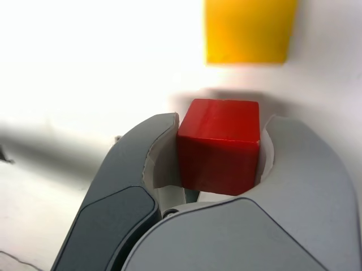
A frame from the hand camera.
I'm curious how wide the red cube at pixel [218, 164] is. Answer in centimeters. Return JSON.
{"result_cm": 3.8}
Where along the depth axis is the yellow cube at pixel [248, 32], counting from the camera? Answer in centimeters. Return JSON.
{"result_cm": 10.2}
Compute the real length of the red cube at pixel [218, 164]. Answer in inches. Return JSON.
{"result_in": 2.1}
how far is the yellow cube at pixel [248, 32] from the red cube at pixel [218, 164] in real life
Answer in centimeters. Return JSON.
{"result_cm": 6.4}
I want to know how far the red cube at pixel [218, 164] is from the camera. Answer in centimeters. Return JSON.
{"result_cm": 10.9}
